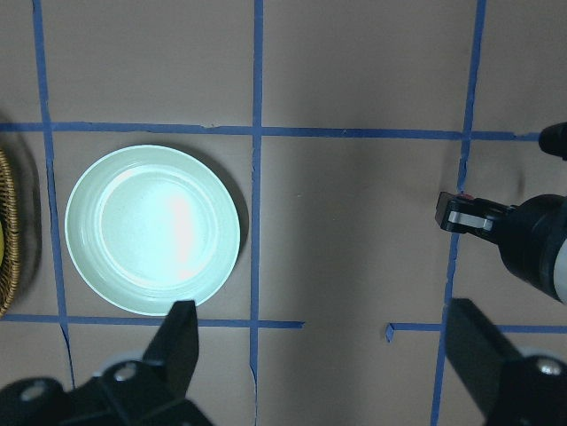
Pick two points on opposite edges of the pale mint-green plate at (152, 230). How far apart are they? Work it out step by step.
True size ≈ 19.8 cm
Edge pixels: (70, 253), (233, 204)
Apparent size = √((233 − 70)² + (253 − 204)²) = 170 px
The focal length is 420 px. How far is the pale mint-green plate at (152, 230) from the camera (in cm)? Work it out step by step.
Distance from the camera = focal length × true size ÷ apparent size = 420 × 19.8 ÷ 170 = 48.9 cm
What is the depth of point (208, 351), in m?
0.527
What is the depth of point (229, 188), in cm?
48.4
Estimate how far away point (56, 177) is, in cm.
48.1
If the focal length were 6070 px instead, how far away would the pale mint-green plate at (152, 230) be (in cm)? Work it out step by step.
Distance from the camera = focal length × true size ÷ apparent size = 6070 × 19.8 ÷ 170 = 707.0 cm
